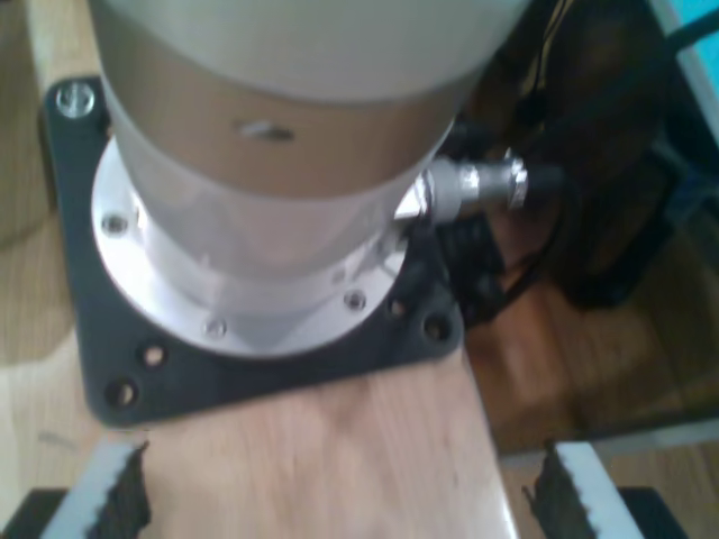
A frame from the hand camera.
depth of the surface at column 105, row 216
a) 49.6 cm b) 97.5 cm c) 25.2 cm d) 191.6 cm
c
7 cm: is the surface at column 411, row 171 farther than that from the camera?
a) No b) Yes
b
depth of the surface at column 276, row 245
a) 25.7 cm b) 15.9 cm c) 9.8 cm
b
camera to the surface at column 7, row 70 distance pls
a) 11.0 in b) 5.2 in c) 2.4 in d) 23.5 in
a
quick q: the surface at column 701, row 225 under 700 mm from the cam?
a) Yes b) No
b
